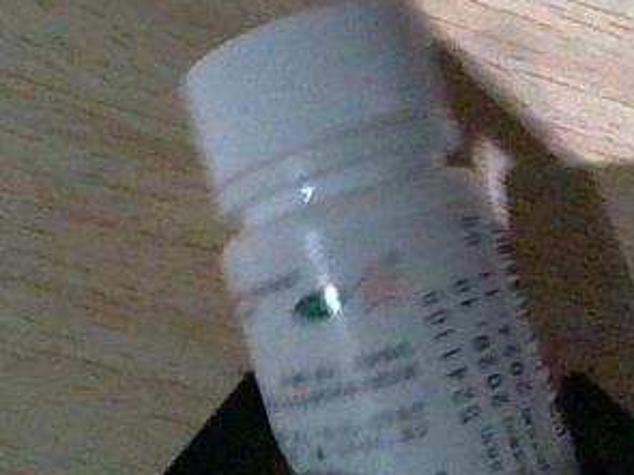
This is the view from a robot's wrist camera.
Operator: How far is the spot at (342, 84) from me, looking through this camera?
[A] 3.8 cm
[B] 8.2 cm
Robot: B
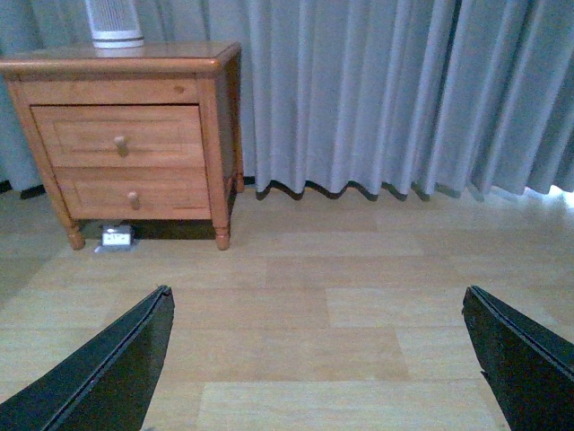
Operator: How far is the drawer at (117, 136) from me, looking through this camera?
[A] 43.6 cm
[B] 80.9 cm
Robot: B
